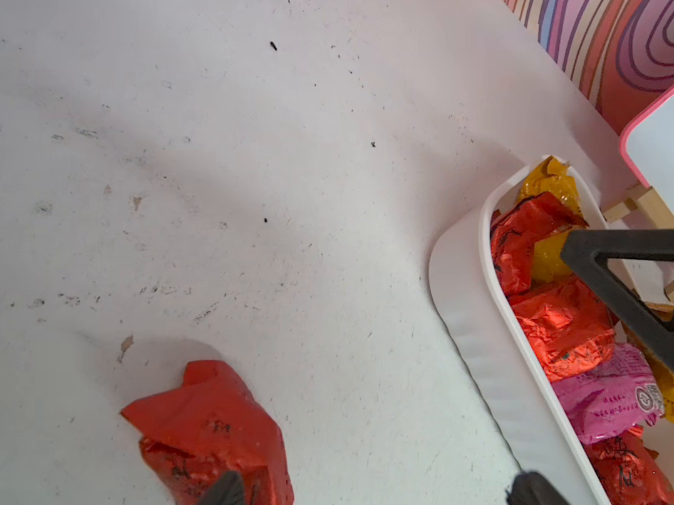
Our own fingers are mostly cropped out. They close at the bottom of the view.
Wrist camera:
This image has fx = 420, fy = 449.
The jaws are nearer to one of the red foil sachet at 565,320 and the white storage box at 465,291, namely the white storage box.
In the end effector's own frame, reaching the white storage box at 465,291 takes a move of 5.5 cm right, 4.7 cm down and 16.3 cm forward.
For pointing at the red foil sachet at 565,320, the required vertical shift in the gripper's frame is down.
